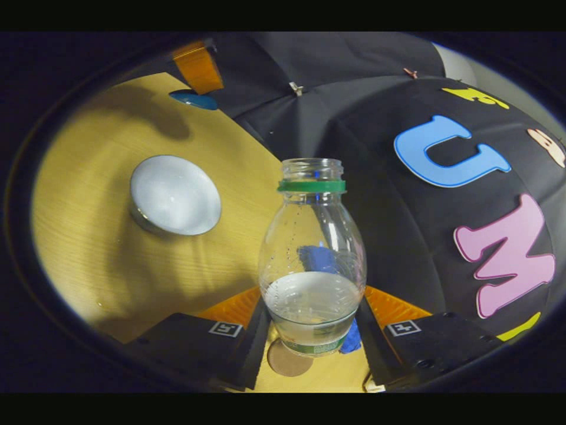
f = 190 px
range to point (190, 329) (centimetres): 7
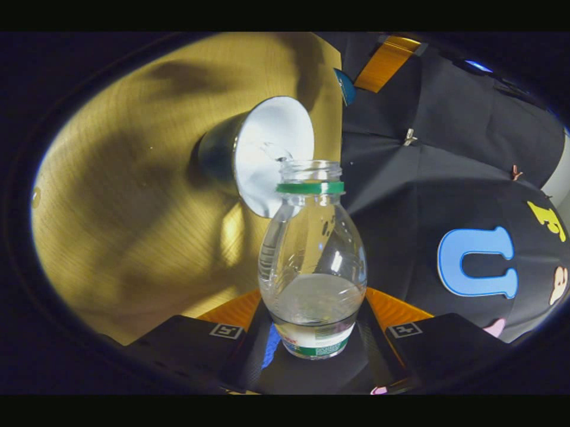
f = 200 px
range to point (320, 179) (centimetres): 9
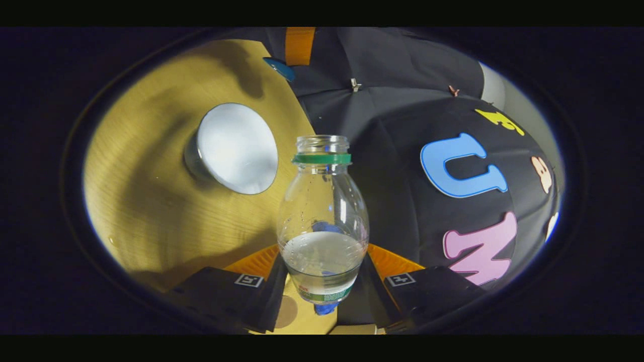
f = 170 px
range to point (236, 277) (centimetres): 8
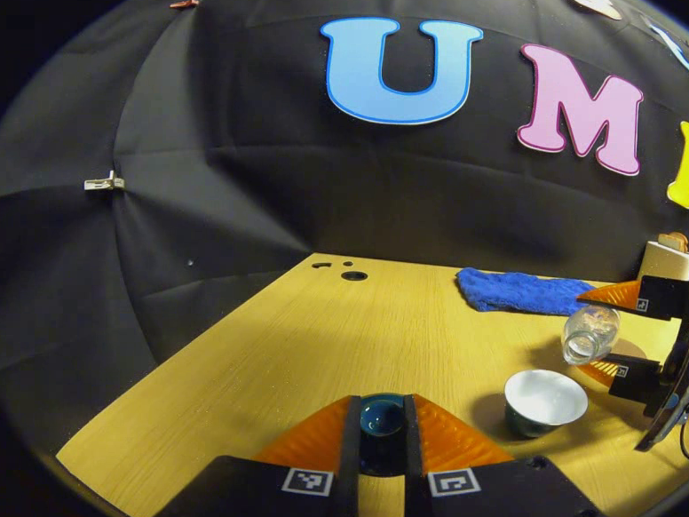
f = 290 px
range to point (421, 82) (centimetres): 44
